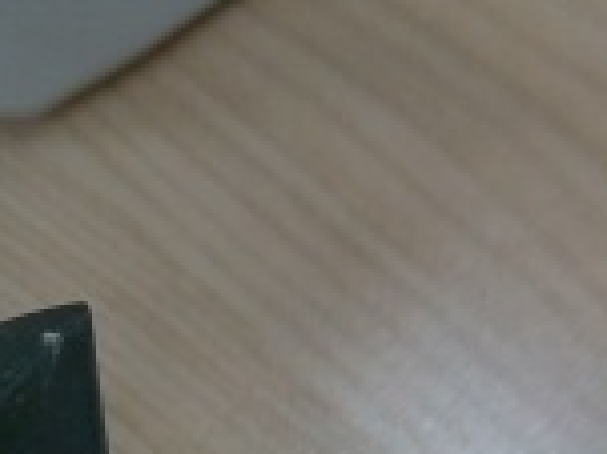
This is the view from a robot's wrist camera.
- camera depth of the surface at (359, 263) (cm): 13.2
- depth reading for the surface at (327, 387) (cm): 12.2
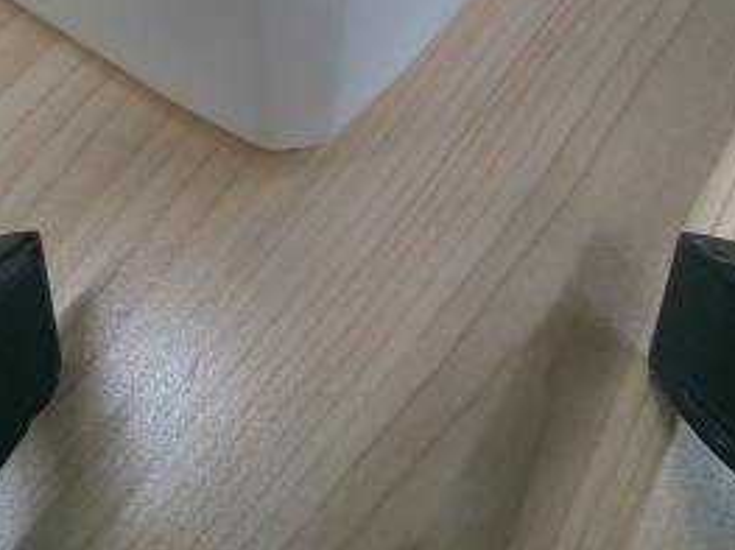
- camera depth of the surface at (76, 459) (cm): 8.8
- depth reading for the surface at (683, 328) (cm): 8.4
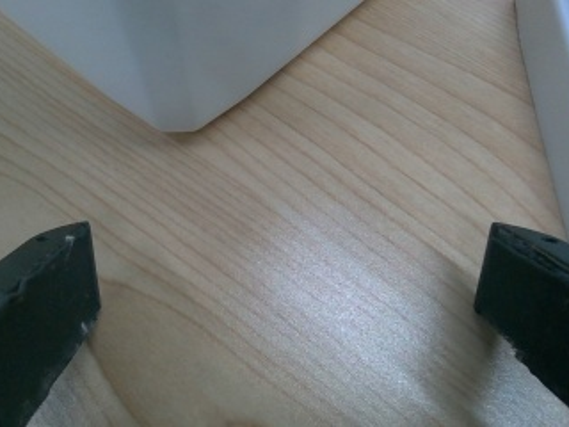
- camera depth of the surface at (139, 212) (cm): 10.6
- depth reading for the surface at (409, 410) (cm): 8.9
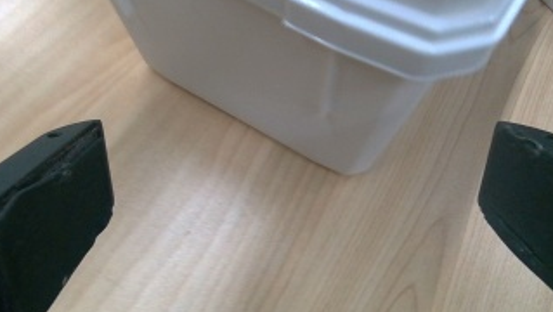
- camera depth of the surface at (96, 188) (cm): 7.9
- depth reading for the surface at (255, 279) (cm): 19.6
